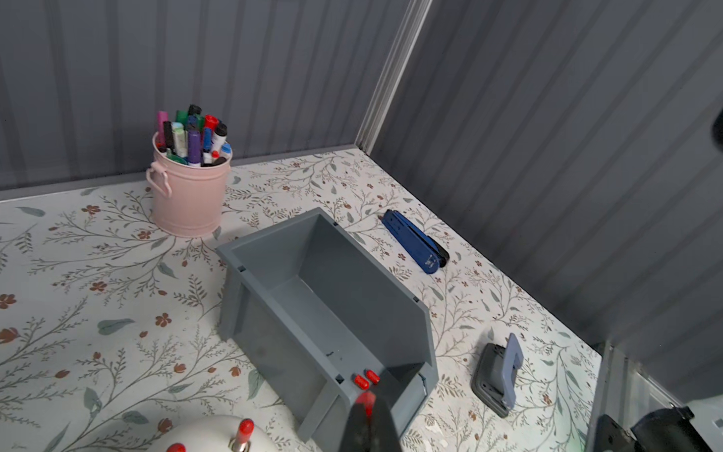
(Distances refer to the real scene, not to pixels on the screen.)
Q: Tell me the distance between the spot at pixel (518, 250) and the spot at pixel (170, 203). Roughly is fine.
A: About 71 centimeters.
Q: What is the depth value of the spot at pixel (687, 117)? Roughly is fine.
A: The depth is 55 centimeters.
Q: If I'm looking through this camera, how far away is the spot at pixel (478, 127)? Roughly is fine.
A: The depth is 77 centimeters.
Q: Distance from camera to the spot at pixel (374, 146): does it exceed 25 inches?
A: yes
